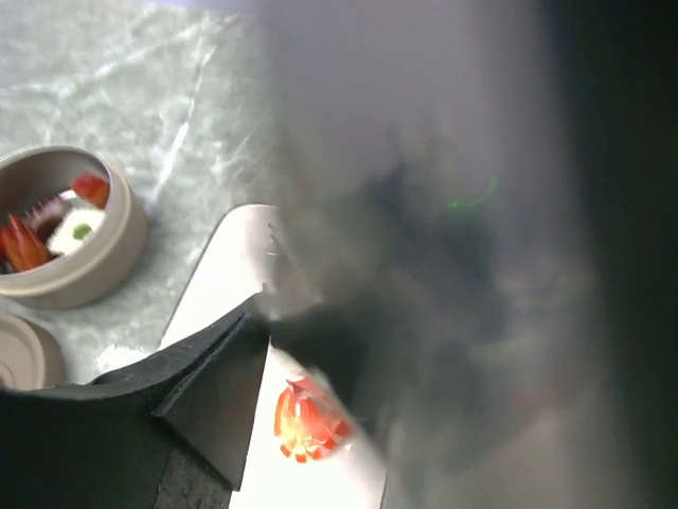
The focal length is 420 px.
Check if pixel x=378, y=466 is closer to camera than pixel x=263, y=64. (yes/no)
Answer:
Yes
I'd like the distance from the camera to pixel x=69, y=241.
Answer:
0.296 m
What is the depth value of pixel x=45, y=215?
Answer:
0.313 m
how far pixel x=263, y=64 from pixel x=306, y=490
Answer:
0.384 m
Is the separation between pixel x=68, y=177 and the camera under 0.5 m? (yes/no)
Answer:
Yes
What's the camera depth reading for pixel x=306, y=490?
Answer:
0.236 m
